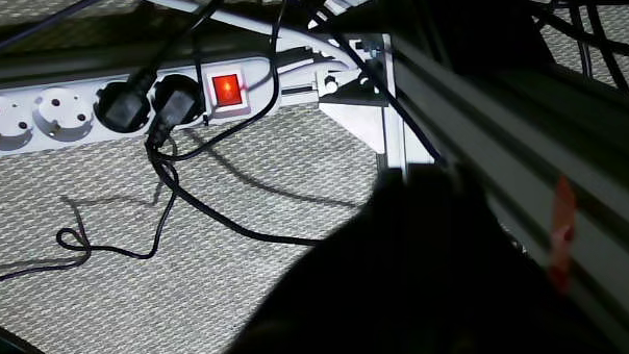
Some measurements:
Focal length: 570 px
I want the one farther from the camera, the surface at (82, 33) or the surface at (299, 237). the surface at (299, 237)
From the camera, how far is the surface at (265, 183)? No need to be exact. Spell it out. forty-five centimetres
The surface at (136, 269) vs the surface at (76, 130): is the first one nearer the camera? no
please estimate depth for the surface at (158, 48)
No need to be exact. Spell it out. thirty-seven centimetres
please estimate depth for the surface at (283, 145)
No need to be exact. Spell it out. forty-four centimetres
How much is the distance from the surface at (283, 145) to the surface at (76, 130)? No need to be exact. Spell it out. fourteen centimetres
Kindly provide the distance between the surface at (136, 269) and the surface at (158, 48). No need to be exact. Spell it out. nineteen centimetres
